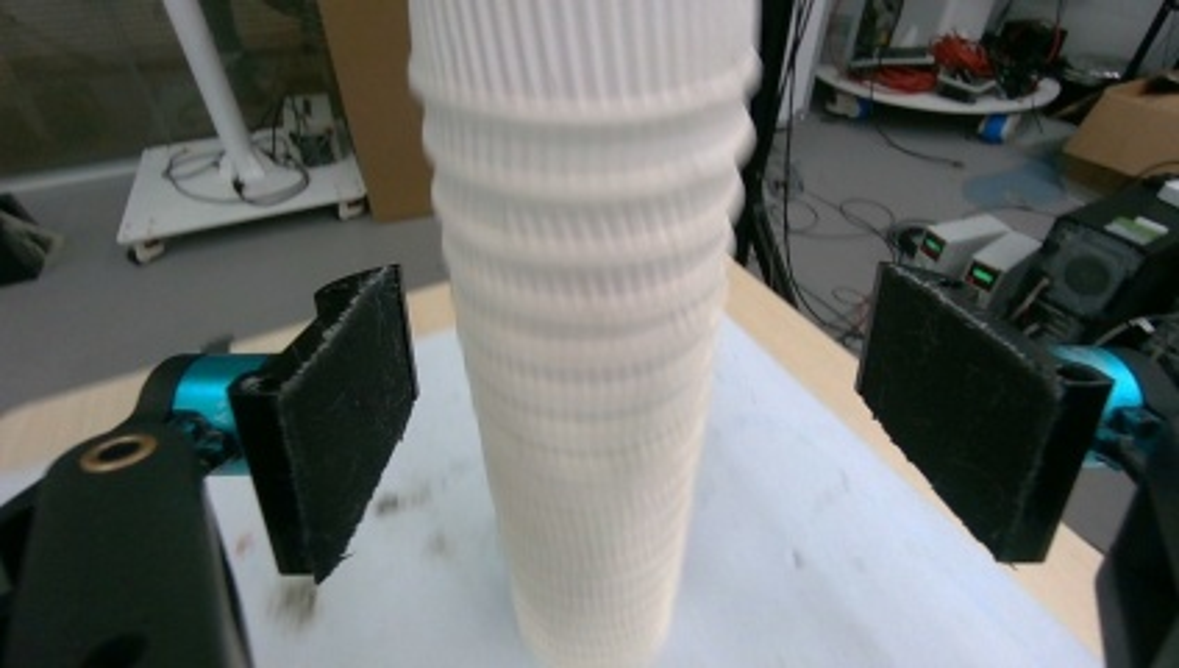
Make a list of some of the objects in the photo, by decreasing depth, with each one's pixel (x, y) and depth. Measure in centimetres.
white wheeled base: [852, 98], 249.2 cm
red cable bundle: [902, 79], 240.5 cm
red cable bundle: [955, 54], 236.2 cm
cardboard box: [1133, 132], 184.0 cm
white wheeled base: [157, 212], 178.0 cm
cardboard box: [368, 43], 157.0 cm
black electronic device: [1102, 265], 114.5 cm
white ribbed vase: [588, 154], 11.6 cm

